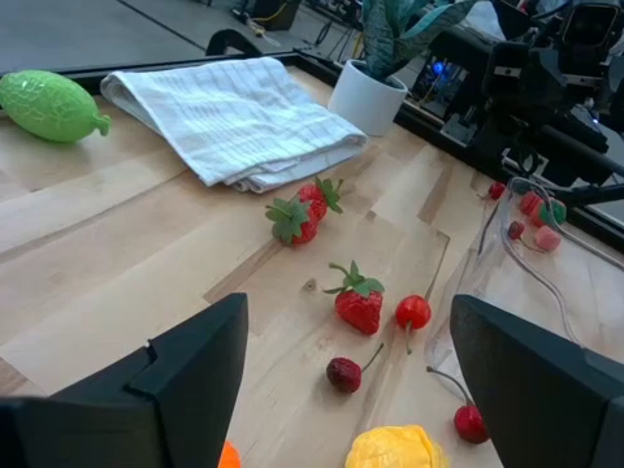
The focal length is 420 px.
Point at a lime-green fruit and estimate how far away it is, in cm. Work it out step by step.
Location: (47, 104)
Edges: (39, 136), (67, 79)
Apparent span = sqrt((67 - 39)**2 + (136 - 79)**2) = 64 px
True span ~ 4.6 cm
Distance = focal length * true span / apparent span = 420 * 4.6 / 64 = 30.2 cm
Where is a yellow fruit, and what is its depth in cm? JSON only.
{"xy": [391, 447], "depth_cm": 19.2}
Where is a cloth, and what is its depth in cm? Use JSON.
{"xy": [198, 108], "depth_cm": 39.5}
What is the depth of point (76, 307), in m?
0.204
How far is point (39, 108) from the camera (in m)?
0.288
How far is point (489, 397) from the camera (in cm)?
8.7
